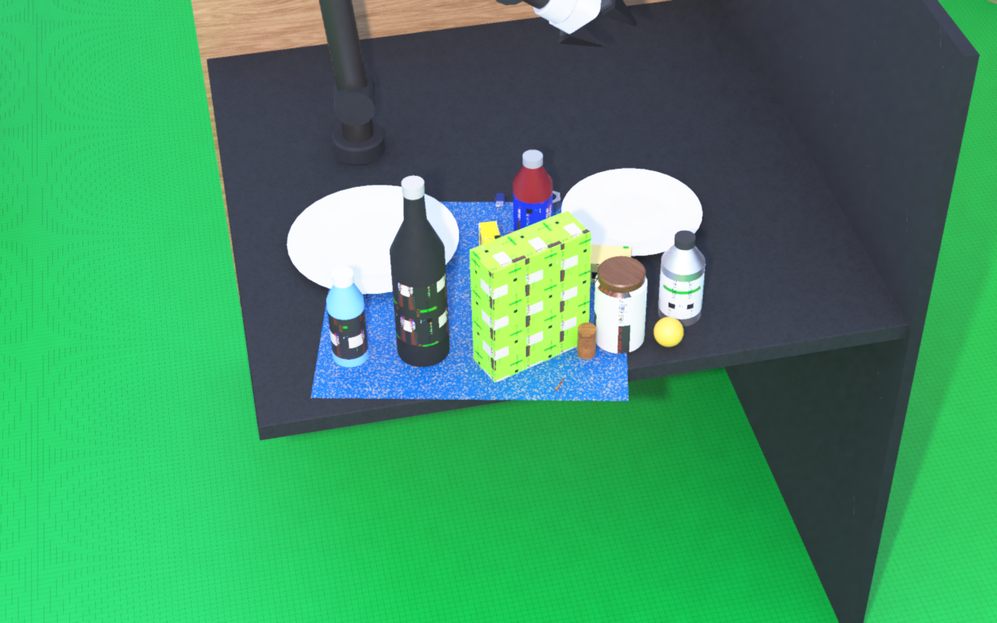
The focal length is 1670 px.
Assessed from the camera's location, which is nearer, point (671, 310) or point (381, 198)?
point (671, 310)

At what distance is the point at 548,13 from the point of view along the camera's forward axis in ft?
8.438

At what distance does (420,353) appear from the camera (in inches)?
93.14

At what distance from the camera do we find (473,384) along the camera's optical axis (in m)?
2.355

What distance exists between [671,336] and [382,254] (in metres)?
0.480

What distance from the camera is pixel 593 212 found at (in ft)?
8.645

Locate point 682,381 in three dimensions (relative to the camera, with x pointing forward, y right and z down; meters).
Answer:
(3.422, 0.377, 0.143)

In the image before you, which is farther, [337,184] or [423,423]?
[423,423]

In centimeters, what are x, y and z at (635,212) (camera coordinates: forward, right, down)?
(263.3, 21.5, -15.6)

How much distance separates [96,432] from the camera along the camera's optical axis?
3.342 meters

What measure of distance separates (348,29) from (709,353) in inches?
29.82

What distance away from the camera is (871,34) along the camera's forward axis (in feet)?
7.896

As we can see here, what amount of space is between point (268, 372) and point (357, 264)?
0.258 m

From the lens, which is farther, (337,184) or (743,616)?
(743,616)

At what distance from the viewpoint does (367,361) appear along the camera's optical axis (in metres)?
2.394

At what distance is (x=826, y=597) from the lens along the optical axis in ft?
9.843

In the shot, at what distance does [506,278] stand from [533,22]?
0.954 m
